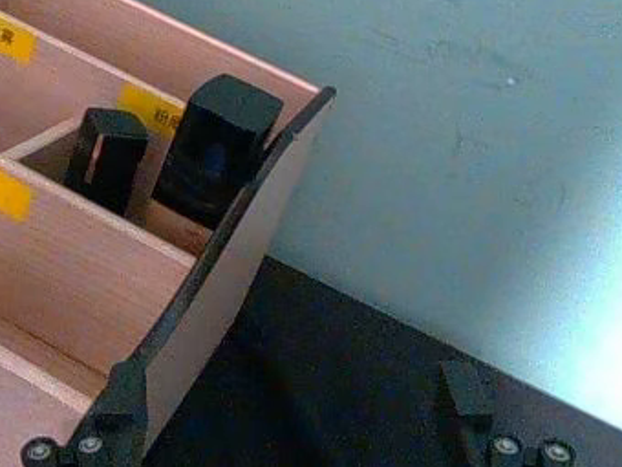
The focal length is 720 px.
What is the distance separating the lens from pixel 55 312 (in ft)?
0.82

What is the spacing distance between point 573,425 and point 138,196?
0.957 ft

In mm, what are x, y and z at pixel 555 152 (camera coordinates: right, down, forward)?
(131, -44, 396)

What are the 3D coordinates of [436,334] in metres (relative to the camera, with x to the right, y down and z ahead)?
(0.077, 0.061, 0.464)

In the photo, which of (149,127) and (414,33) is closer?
(149,127)

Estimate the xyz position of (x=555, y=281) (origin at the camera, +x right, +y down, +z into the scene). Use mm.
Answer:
(140, 26, 429)

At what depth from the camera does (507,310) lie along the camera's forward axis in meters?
0.45

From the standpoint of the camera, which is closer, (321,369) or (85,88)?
(85,88)

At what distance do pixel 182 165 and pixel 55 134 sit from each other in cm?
6.5

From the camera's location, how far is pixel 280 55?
1.320 ft

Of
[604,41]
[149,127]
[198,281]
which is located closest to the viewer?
[198,281]

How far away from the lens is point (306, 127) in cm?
27.1

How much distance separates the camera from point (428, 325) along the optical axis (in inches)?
18.19

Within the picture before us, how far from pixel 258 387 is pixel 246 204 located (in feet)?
0.47

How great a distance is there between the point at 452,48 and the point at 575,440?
8.88 inches

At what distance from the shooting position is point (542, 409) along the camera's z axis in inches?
16.93

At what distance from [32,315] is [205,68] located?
0.434 ft

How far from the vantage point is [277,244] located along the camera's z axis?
0.46 meters

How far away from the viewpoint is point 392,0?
37.6 cm

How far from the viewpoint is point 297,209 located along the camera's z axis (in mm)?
445

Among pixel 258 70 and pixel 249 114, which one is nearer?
pixel 249 114

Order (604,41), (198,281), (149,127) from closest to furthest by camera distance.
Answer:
(198,281), (149,127), (604,41)

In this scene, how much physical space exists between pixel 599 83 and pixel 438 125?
8.4 cm
